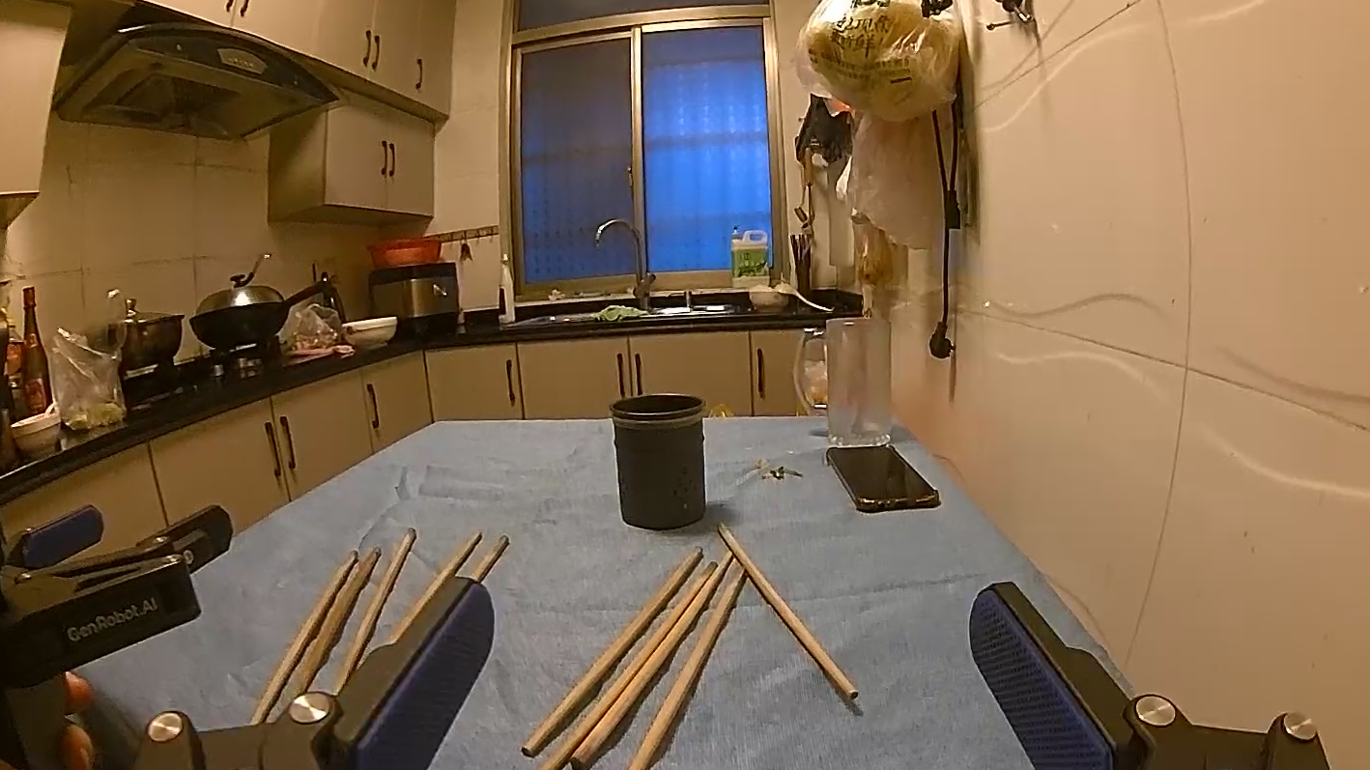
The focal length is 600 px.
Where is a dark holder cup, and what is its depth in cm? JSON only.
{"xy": [661, 464], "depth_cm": 47.9}
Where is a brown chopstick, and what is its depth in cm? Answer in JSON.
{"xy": [720, 613], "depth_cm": 34.8}
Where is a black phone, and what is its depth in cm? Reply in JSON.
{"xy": [881, 481], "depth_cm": 56.2}
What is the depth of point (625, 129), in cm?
227.2
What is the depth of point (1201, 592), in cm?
31.1
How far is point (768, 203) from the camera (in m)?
2.335
